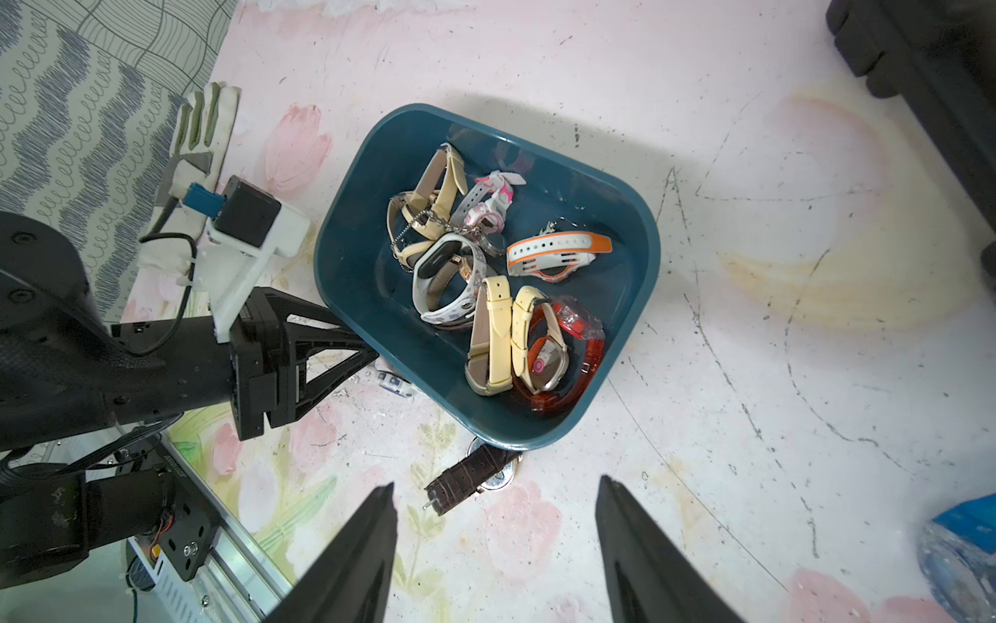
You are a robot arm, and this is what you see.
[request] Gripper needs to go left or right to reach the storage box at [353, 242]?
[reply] Left
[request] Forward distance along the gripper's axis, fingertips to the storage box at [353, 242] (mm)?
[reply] ~237 millimeters
